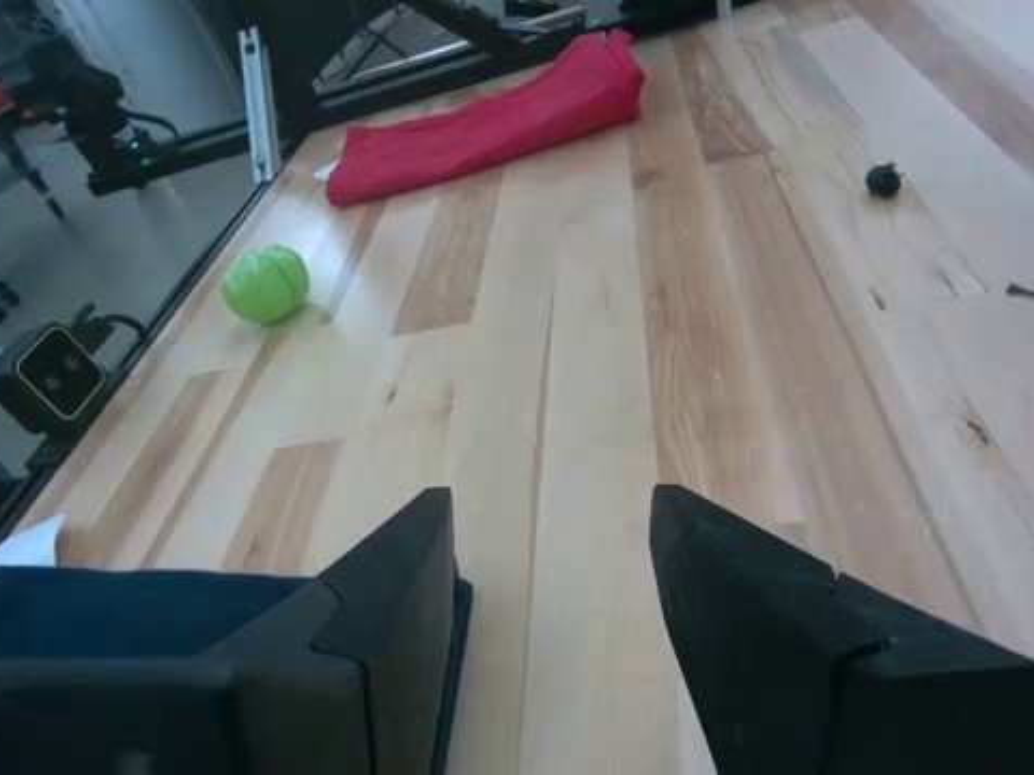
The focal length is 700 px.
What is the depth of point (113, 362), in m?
0.44
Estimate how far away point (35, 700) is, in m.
0.04
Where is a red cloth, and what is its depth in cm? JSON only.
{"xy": [401, 158], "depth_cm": 53.8}
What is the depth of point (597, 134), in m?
0.49
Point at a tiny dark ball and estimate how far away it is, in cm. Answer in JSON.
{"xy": [884, 179], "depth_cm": 32.8}
